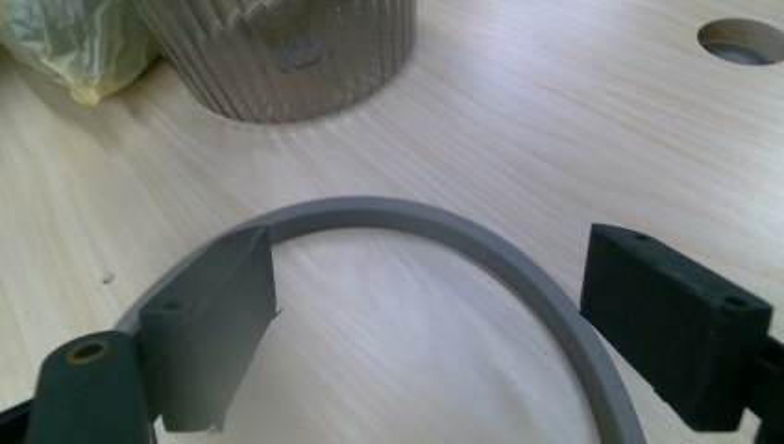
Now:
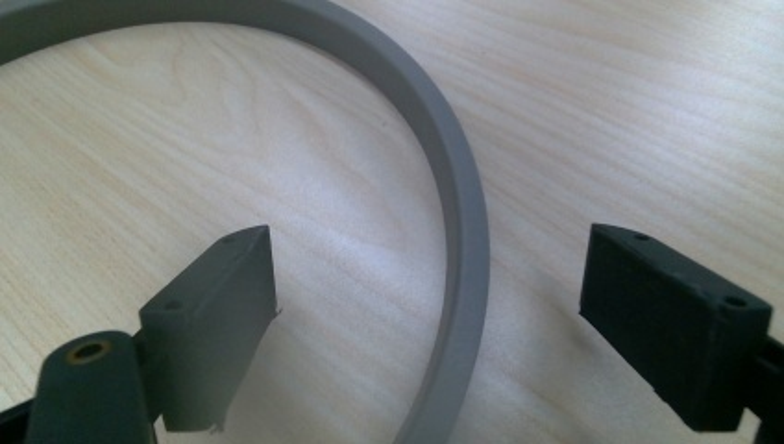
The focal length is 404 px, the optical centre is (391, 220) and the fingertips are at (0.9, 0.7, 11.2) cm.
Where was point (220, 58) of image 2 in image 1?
[401, 269]
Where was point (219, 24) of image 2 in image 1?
[397, 233]
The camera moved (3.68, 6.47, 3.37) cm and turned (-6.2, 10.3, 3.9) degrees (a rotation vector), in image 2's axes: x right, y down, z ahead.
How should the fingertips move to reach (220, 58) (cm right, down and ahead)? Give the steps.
Match in image 1: (401, 269)
Lens distortion: small
With the camera's turn undone = (401, 269) rotated by (6.2, -10.3, -3.9) degrees = (330, 227)
Shift in y = 227 - 58 = 169 px
Pixels from centre = 227 - 220 = 7 px
Depth = (focal length × move down - pixels from centre × move ahead) / shift = (404 × 6.47 - 7 × 3.37) / 169 = (2613.88 - 23.59) / 169 = 2590.29 / 169 = 15.3 cm
Right of the camera = (x - centre x) × depth / focal length = (220 - 391) × 15.3 / 404 = -6.5 cm
Down from the camera = (y - centre y) × depth / focal length = (58 - 220) × 15.3 / 404 = -6.1 cm
Offset = (right, down, depth) - fingertips = (-6.5, -6.1, 15.3) - (0.9, 0.7, 11.2) = (-7.4, -6.8, 4.1) cm
If I closed now, would that point be between the fingertips? no
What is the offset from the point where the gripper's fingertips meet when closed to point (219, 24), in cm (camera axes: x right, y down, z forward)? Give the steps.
Match in image 1: (397, 233)
Lens distortion: small
With the camera's turn undone = (397, 233) rotated by (6.2, -10.3, -3.9) degrees = (323, 191)
Shift in y = 191 - 24 = 167 px
Pixels from centre = 191 - 220 = -29 px
Depth = (focal length × move down - pixels from centre × move ahead) / shift = (404 × 6.47 - (-29) × 3.37) / 167 = (2613.88 - (-97.73)) / 167 = 2711.61 / 167 = 16.2 cm
Right of the camera ≈ -7.0 cm
Down from the camera ≈ -8.0 cm
Offset = (right, down, depth) - fingertips = (-7.0, -8.0, 16.2) - (0.9, 0.7, 11.2) = (-7.9, -8.7, 5.0) cm
If I closed now, would that point be between the fingertips? no
